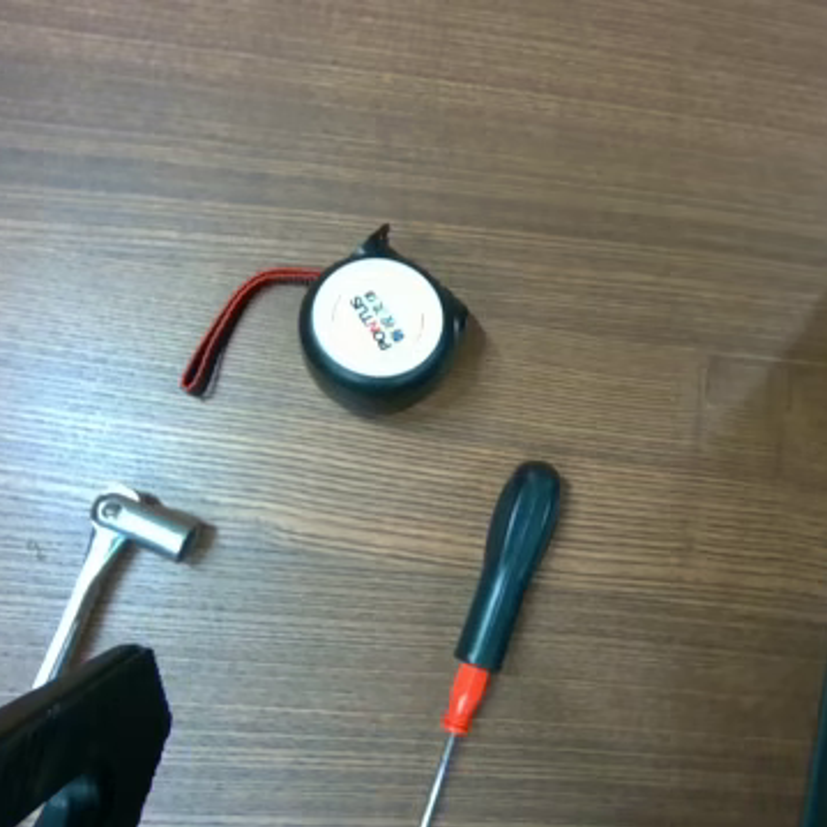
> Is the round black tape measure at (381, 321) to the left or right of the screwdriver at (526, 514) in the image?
left
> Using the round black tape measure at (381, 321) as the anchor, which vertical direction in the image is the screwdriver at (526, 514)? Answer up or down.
down
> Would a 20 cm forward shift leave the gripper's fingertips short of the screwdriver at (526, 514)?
no
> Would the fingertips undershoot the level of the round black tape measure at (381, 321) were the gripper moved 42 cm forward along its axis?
no
